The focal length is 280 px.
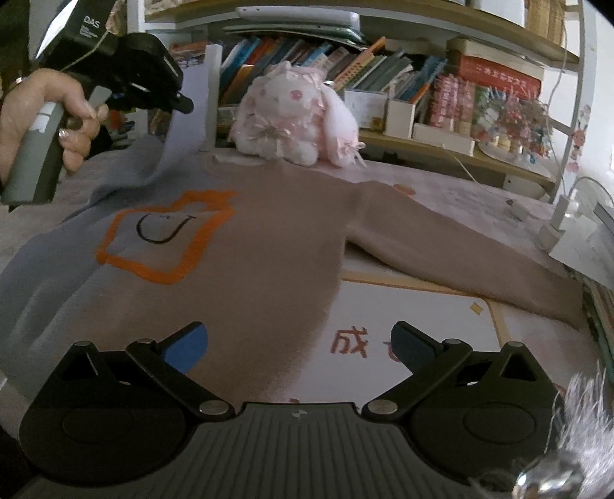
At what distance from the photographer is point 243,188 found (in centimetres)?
37.8

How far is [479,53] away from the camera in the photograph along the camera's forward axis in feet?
1.22

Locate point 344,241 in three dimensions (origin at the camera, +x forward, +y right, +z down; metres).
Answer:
(0.275, 0.045, -0.014)

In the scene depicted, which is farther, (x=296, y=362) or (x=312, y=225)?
(x=312, y=225)

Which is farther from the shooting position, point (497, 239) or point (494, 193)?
point (494, 193)

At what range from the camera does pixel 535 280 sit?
0.790ft

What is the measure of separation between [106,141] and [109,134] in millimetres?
33

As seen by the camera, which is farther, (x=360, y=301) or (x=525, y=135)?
(x=525, y=135)

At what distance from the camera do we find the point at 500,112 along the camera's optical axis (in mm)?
404

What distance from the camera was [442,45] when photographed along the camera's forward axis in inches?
18.53

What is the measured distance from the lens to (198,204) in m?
0.35

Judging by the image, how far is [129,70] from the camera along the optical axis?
7.08 inches

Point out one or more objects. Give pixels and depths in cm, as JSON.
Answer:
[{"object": "worktop", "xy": [480, 196], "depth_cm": 40.9}, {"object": "sweater", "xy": [246, 246], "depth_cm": 27.0}, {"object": "plush rabbit", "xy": [296, 119], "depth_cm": 42.0}]

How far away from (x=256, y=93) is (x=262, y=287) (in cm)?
36.8

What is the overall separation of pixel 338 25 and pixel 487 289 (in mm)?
473

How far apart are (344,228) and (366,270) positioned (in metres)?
0.06

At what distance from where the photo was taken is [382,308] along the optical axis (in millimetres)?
226

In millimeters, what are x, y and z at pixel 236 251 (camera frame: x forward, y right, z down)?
(264, -57, -4)
